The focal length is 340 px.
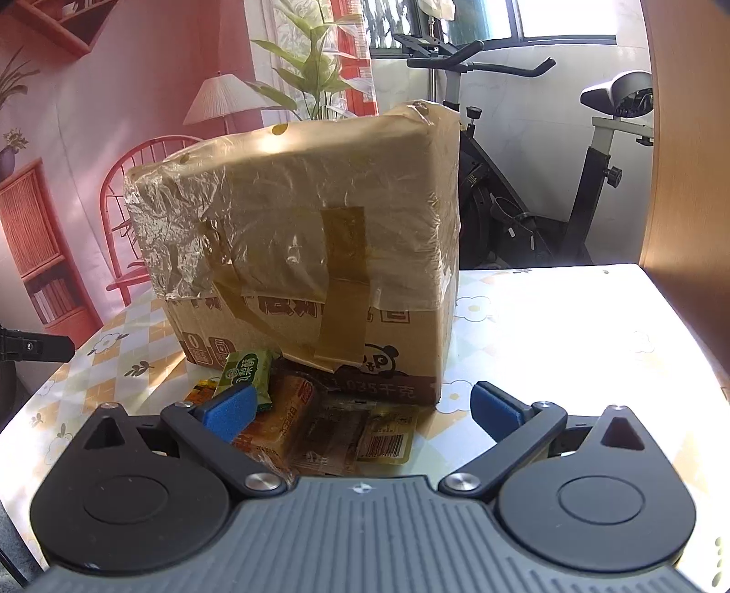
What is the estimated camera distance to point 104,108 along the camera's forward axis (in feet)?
1.92

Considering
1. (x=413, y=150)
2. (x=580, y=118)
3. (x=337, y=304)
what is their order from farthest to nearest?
(x=580, y=118), (x=337, y=304), (x=413, y=150)

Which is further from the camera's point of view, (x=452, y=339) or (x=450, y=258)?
(x=452, y=339)

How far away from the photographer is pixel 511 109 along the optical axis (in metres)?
1.08

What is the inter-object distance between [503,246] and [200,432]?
3.063ft

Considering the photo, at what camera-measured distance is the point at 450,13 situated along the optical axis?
1.11 meters

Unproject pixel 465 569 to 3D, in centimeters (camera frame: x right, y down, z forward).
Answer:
(1.5, 3.8, 3.6)

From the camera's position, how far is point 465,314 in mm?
379

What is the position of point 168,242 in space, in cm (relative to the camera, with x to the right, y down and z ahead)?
(-17.3, -5.1, 26.5)

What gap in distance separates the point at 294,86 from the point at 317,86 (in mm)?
72

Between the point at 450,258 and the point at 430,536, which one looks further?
the point at 450,258

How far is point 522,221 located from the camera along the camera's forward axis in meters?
0.78

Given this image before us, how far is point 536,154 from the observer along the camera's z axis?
1077 millimetres

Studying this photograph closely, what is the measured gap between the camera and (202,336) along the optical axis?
1.056 feet

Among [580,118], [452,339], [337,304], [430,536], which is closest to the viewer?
[430,536]

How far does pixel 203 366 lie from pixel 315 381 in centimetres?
16.1

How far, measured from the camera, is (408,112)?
0.17 meters

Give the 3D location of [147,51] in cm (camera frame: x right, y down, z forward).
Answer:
(-56.4, -65.5, 57.5)

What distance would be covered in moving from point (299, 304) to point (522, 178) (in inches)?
49.39

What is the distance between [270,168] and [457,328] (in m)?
0.26

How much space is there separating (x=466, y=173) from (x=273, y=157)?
103.5 cm

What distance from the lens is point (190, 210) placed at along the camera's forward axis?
0.783 ft
